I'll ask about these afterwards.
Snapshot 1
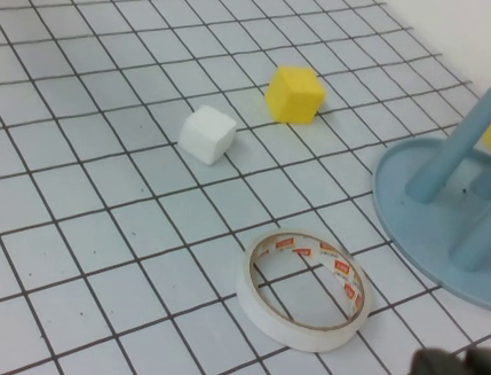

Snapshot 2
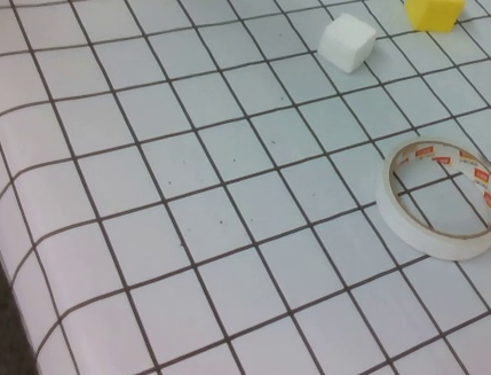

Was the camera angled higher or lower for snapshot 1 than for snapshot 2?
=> higher
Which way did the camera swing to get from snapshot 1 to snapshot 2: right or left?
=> left
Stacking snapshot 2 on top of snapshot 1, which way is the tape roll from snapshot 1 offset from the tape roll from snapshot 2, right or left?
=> left
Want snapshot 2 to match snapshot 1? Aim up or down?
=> up
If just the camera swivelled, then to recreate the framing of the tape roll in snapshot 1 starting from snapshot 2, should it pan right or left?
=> right
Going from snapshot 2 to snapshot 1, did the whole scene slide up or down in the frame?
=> down
